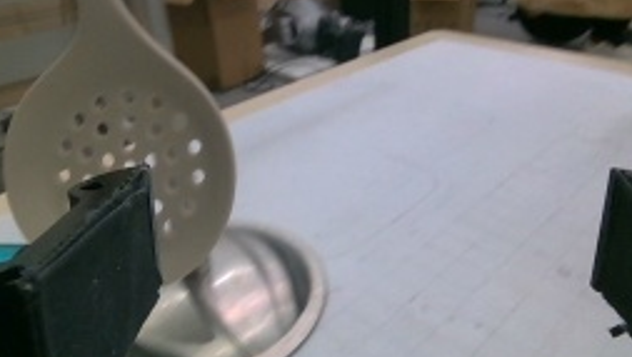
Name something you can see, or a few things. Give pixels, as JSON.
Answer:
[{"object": "spoon", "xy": [126, 158]}]

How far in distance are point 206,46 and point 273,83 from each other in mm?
332

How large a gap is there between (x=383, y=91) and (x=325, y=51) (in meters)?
2.112

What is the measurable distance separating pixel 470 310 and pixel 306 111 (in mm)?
312

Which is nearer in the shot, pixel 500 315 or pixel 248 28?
pixel 500 315

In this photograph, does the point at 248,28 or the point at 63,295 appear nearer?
the point at 63,295

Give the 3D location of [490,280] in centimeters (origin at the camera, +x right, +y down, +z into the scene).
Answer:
(10.5, 6.1, 32.4)

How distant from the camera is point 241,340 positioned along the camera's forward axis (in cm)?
28.9

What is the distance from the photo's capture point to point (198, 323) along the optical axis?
30.0cm

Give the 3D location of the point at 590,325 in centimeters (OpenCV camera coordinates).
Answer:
(14.7, 7.9, 28.8)

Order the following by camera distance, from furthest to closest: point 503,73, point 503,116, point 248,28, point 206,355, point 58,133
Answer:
point 248,28 → point 503,73 → point 503,116 → point 206,355 → point 58,133

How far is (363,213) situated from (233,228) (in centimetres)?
9.3

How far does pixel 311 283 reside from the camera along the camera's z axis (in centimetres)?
32.8

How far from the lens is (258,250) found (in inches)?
13.91

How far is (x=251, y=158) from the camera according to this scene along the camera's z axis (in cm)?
47.6

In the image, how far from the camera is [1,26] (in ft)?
5.846

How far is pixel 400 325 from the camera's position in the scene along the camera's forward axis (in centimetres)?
29.6

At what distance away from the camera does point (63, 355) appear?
64mm
